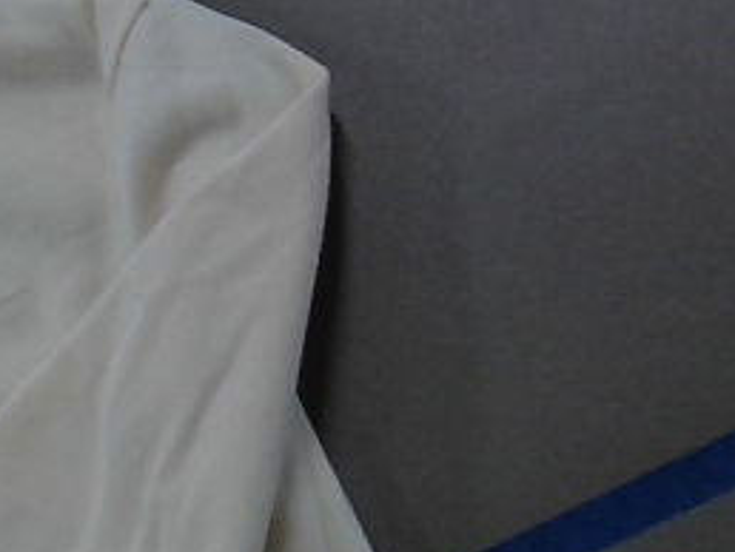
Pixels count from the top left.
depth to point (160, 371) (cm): 26.7
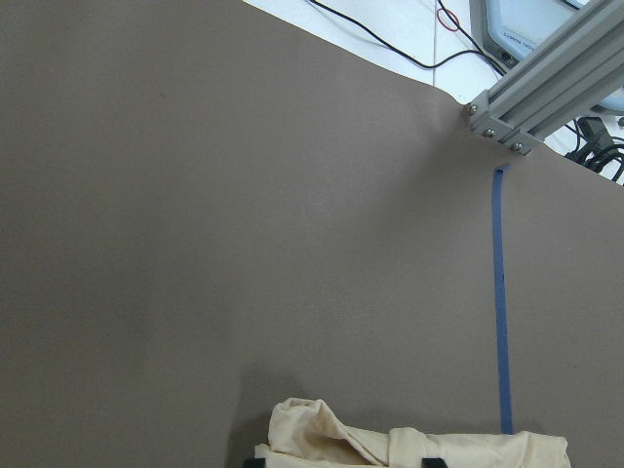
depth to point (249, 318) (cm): 26.1
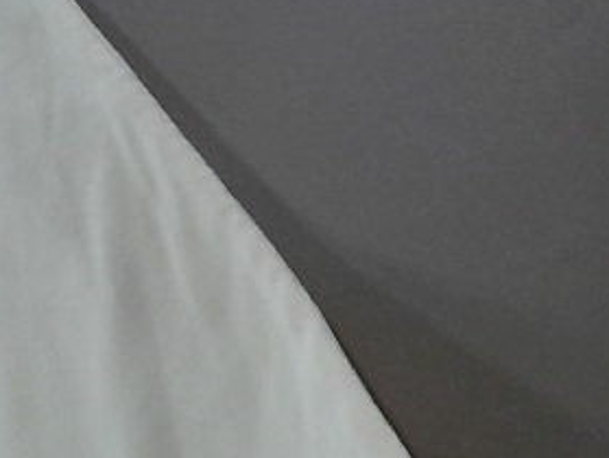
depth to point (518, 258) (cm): 18.6
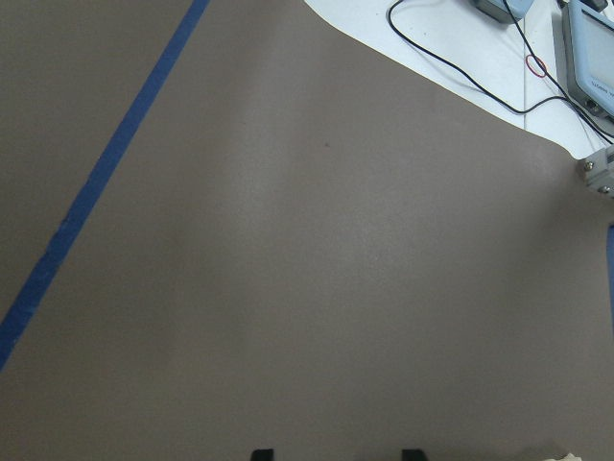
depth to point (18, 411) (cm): 19.2
